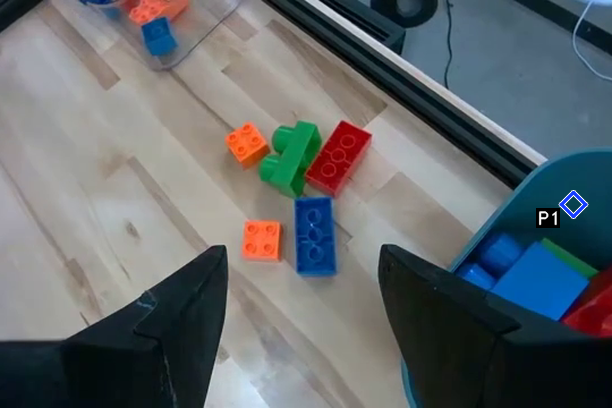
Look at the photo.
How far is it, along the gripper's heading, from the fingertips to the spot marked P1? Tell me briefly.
Still 0.122 metres.
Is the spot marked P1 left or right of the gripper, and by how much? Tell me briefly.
Close to 0.179 metres right.
